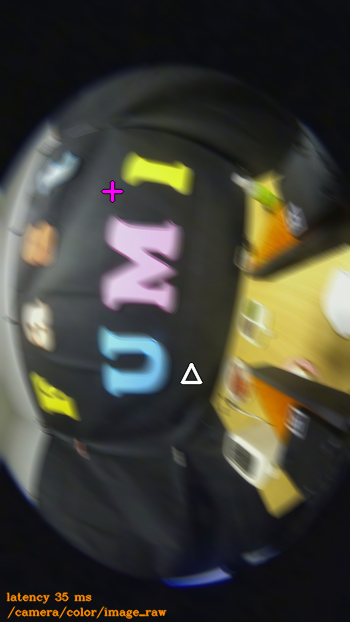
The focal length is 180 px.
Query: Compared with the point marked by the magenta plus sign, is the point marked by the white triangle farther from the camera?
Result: Yes.
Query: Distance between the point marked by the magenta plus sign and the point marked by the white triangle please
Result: Approximately 90.0cm.
